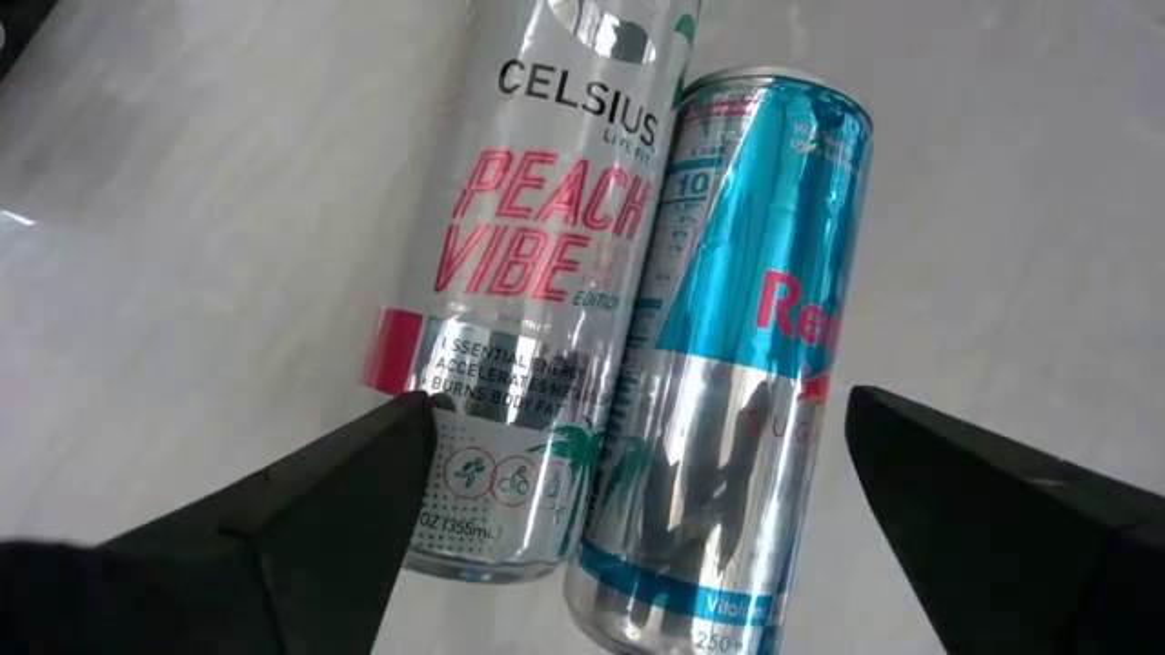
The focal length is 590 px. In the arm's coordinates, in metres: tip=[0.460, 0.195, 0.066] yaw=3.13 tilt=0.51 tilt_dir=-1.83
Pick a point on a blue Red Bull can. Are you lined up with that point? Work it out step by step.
Blue Red Bull can: pixel (730, 364)
Where the gripper would land: (625, 428)
Error right in the image ~ 0.020 m
Error up in the image ~ 0.012 m
Image right, in the arm's axes = (cos(yaw), sin(yaw)) = (cos(3.13), sin(3.13)) = (-1.000, 0.012)
Image up, in the arm's axes = (-sin(yaw), cos(yaw)) = (-0.012, -1.000)
Move = error right * image right + error up * image up = 0.020 * (-1.000, 0.012) + 0.012 * (-0.012, -1.000) = (-0.020, -0.012) m
Goal = tip + move = (0.460, 0.195) + (-0.020, -0.012) = (0.440, 0.183) m
Length of the move = sqrt((-0.020)**2 + (-0.012)**2) = 0.023 m
Lined up (within 0.02 m)? 0.023 >= 0.02, so no
